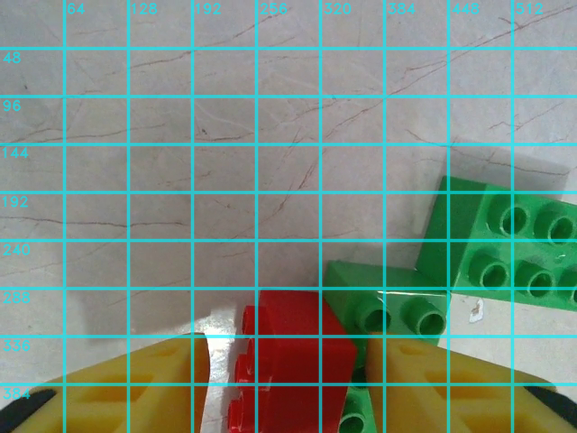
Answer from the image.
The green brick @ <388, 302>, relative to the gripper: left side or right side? right
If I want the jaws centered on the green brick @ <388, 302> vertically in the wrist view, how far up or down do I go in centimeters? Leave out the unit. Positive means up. +1.0
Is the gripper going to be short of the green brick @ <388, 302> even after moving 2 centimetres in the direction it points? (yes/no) No
